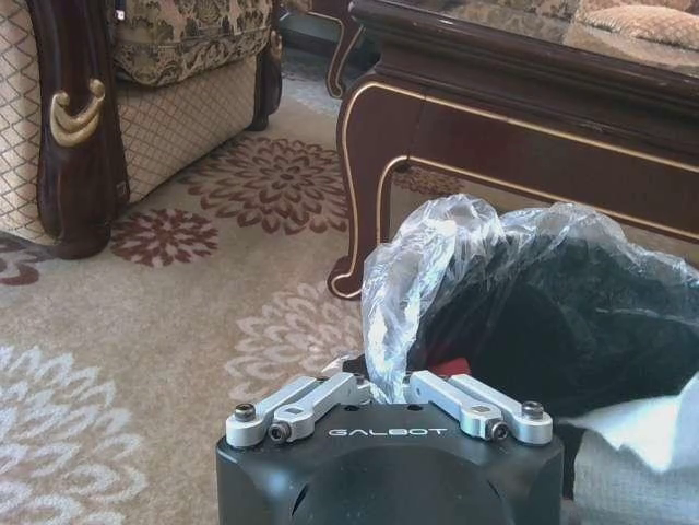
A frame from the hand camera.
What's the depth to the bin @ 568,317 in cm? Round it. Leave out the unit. 26
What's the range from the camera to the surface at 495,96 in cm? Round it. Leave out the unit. 59
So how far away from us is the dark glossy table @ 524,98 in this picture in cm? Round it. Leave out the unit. 59
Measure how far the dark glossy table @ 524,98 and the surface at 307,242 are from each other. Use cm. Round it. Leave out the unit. 57
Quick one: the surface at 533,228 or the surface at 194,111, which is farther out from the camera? surface at 194,111
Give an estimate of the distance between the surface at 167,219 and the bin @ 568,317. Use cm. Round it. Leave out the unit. 91
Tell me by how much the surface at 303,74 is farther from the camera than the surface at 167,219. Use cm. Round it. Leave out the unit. 122
